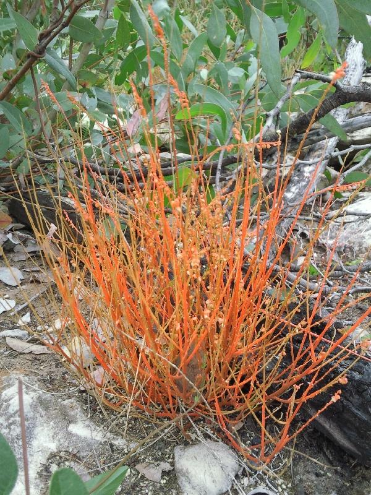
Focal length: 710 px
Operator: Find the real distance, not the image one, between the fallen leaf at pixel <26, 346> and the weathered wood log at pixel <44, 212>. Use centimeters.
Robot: Roughly 35.3 cm.
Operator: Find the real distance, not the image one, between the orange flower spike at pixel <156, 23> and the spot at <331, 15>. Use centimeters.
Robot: Roughly 19.5 cm.
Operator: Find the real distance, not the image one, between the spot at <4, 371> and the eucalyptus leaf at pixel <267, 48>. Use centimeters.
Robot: Roughly 58.1 cm.
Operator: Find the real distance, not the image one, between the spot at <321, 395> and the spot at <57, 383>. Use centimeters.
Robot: Roughly 37.7 cm.
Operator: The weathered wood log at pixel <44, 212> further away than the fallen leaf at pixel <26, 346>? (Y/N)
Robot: Y
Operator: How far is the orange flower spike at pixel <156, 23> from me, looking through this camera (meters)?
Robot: The depth is 0.779 m.
